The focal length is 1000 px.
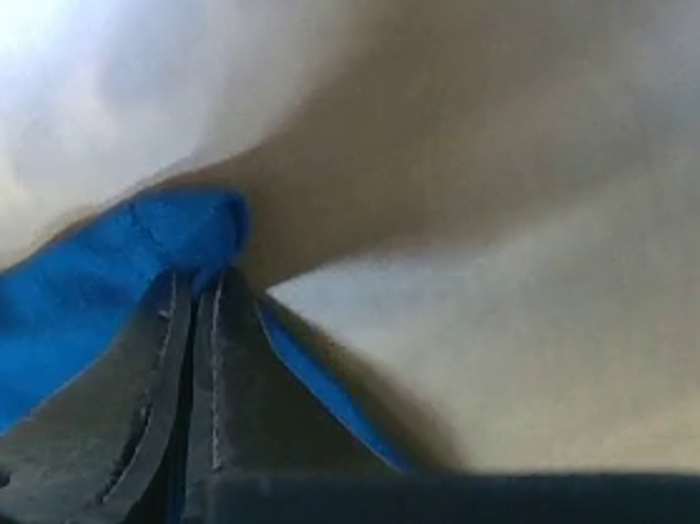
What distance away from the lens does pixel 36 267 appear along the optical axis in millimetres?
156

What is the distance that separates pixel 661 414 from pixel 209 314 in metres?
0.076

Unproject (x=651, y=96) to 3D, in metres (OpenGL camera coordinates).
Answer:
(0.037, 0.021, -0.127)

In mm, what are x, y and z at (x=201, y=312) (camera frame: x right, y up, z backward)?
(-18, -6, -122)

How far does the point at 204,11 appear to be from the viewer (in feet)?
0.415

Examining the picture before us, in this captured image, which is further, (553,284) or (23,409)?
(23,409)

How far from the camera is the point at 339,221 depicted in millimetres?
145

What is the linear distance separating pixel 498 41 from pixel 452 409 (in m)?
0.064

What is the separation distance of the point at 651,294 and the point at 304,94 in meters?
0.057

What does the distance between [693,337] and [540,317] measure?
21 millimetres

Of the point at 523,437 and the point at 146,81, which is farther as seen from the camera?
the point at 523,437

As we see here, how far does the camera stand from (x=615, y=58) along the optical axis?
12.5 centimetres

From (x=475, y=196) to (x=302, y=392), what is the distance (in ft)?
0.172

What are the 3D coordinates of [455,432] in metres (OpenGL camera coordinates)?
(0.017, -0.027, -0.167)

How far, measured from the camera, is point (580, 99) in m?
0.129

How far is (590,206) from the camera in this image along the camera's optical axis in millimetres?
138

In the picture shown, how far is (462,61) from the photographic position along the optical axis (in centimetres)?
12.7

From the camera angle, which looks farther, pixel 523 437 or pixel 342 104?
pixel 523 437

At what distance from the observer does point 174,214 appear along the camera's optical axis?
0.145 m

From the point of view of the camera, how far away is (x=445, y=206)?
141mm

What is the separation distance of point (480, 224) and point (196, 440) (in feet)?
0.222
